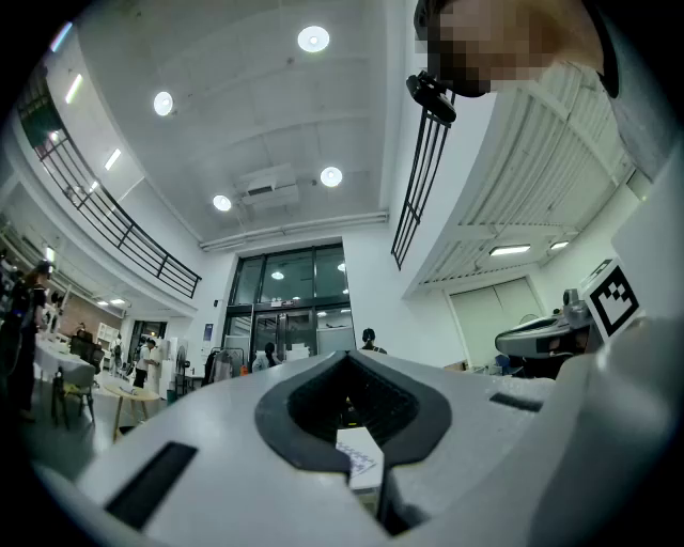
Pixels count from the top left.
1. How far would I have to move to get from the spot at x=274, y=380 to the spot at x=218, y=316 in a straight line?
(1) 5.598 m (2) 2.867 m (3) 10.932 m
(1) 5.598 m
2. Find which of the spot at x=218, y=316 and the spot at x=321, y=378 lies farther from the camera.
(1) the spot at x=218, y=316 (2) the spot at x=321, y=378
(1) the spot at x=218, y=316
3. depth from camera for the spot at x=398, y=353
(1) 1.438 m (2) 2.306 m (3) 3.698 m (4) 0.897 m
(3) 3.698 m
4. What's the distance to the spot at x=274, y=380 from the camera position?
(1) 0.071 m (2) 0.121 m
(1) 0.071 m
